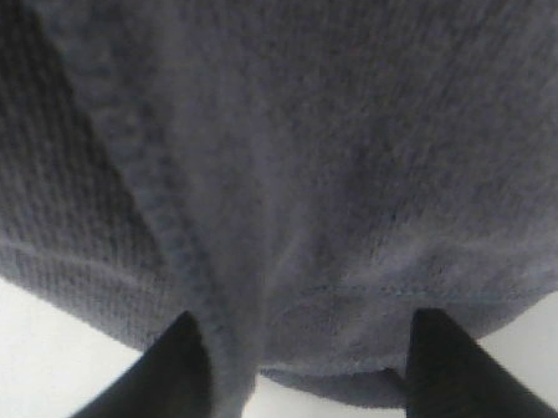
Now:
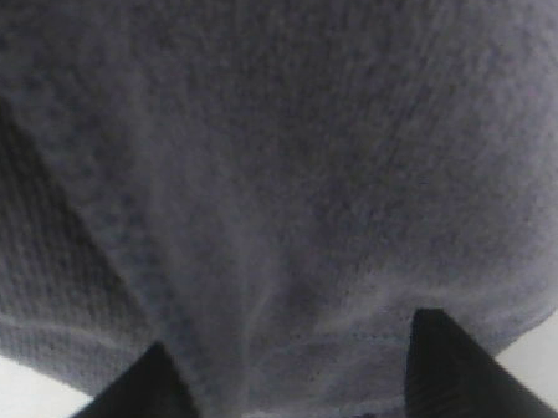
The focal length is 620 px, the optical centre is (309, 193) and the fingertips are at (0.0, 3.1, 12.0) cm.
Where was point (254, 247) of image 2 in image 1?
[285, 190]
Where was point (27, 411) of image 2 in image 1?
[47, 349]
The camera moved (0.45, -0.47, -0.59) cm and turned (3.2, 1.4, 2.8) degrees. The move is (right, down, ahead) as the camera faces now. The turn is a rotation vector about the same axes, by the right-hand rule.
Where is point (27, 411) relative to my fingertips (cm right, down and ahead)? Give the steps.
In image 1: (47, 349)
Lens distortion: small
Without the rotation = (47, 349) rotated by (-3.2, -1.4, -2.8) degrees = (33, 402)
Shift in y = 402 − 411 = -9 px, too small to triangulate
Depth by eye ≈ 21.8 cm
Right of the camera ≈ -9.8 cm
Down from the camera ≈ 7.5 cm
From the fingertips = (right, down, depth) − fingertips = (-9.8, 7.5, 21.8) − (0.0, 3.1, 12.0) = (-9.8, 4.4, 9.8) cm
Between the fingers? no
